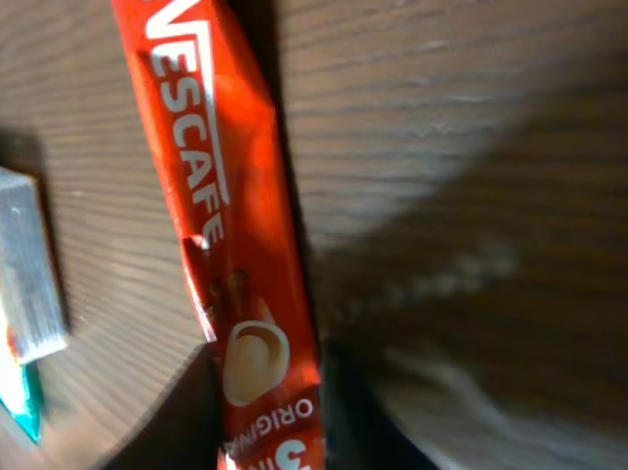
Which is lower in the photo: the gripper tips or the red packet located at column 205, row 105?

The gripper tips.

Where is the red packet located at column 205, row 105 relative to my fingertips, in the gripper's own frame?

Left 0.011 m, then up 0.054 m, then forward 0.016 m.

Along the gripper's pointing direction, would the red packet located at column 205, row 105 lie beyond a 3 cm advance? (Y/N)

N.

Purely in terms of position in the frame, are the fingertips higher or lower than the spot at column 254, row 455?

Higher.

